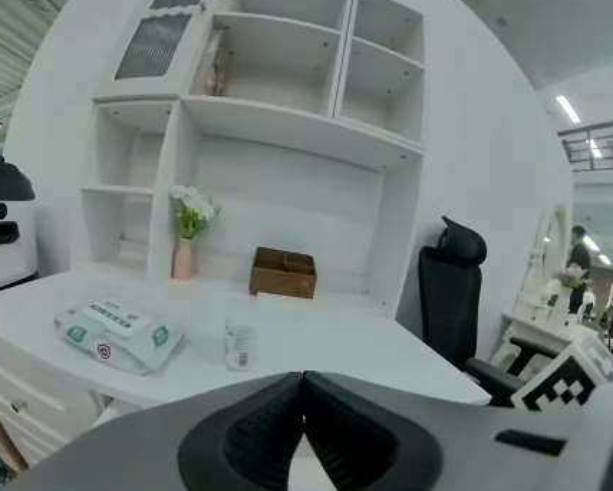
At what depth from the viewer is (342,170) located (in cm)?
78.9

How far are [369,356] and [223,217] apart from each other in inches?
25.00

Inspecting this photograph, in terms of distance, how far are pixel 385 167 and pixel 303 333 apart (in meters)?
0.65

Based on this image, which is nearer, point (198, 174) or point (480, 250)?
point (198, 174)

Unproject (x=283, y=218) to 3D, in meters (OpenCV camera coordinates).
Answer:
(-0.081, -0.096, 0.770)

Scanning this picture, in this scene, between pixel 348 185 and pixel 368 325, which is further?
pixel 348 185

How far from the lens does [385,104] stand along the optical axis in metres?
0.79

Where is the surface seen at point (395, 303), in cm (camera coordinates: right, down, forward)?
(26.9, 17.0, 60.7)

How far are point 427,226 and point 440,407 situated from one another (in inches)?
37.37

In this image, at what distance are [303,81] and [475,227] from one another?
1.01 meters

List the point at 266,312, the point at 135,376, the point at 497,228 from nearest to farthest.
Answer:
the point at 135,376 < the point at 266,312 < the point at 497,228

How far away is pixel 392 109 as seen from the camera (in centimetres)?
76.0

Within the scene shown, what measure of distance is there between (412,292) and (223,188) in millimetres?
870

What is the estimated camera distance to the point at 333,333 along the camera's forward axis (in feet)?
1.43

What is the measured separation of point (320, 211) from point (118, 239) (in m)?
0.75

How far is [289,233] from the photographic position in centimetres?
77.7

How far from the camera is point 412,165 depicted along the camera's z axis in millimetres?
631

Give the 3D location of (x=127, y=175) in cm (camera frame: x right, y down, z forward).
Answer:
(-63.4, -26.7, 63.4)

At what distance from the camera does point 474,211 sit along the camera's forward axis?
0.91 meters

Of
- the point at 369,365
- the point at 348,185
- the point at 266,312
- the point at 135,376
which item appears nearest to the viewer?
the point at 135,376

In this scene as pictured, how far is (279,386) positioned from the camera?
0.08m

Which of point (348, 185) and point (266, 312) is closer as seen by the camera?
point (266, 312)

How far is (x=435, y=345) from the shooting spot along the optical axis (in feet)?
2.21
